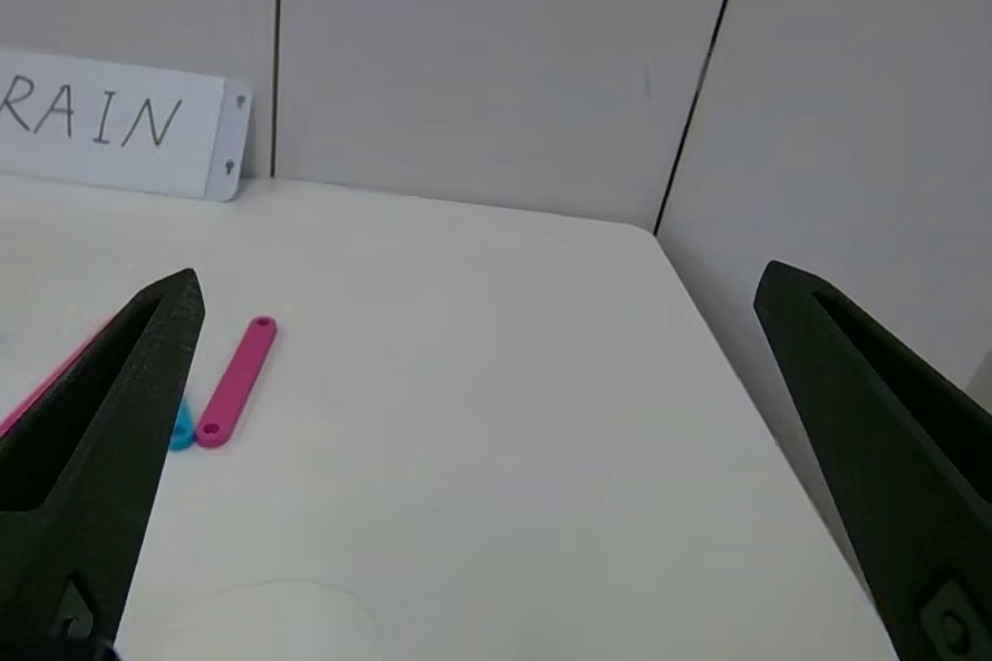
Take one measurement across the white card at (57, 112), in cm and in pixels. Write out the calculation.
Real size ≈ 11.7 cm
Opposite edges: (49, 177), (65, 57)
Size in the image = √((65 - 49)² + (177 - 57)²) = 121 px
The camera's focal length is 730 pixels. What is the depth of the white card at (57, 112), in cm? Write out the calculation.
Depth = focal length · real size / size in the image = 730 · 11.7 / 121 = 70.6 cm
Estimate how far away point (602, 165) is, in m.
0.720
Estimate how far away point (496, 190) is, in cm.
73.6
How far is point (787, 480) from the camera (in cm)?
42.6
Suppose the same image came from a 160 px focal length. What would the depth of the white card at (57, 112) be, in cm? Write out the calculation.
Depth = focal length · real size / size in the image = 160 · 11.7 / 121 = 15.5 cm
